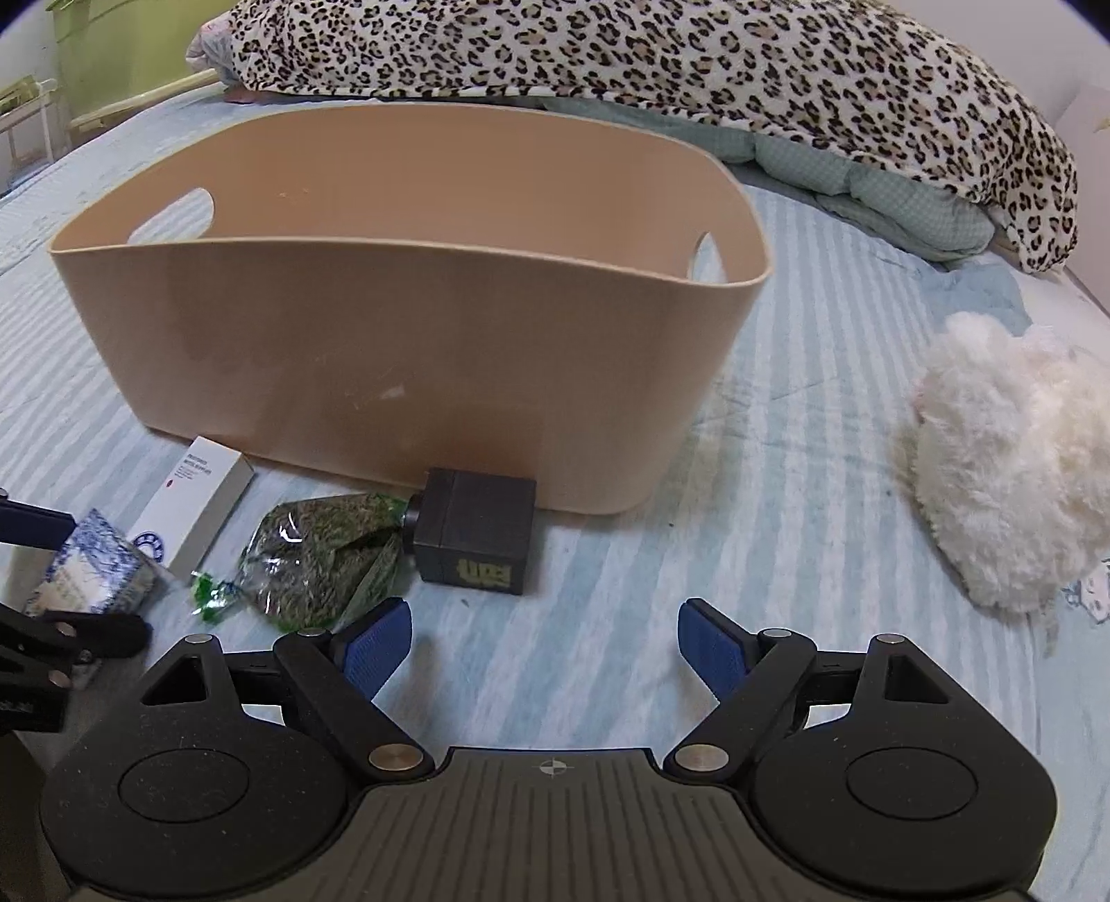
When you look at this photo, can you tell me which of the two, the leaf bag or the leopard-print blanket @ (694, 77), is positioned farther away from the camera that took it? The leopard-print blanket
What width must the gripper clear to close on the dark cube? 4.5 cm
